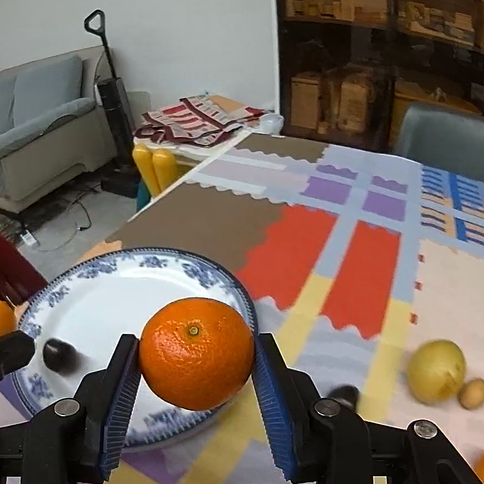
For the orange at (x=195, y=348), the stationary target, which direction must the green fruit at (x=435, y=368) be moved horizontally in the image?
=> left
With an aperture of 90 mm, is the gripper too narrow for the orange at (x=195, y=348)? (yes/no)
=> no
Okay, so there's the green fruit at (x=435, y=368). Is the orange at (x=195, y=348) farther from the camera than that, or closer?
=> closer
